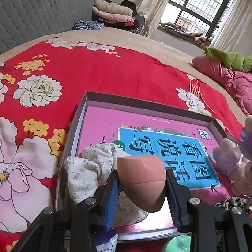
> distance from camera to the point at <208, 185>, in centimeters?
18.4 cm.
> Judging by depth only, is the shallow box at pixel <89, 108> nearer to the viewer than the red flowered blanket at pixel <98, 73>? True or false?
True.
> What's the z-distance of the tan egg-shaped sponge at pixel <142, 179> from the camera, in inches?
3.8 in.
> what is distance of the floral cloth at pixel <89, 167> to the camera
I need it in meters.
0.126 m.
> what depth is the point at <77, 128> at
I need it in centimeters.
19.5 cm.
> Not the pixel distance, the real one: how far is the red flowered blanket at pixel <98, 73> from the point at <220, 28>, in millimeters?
3138 mm.
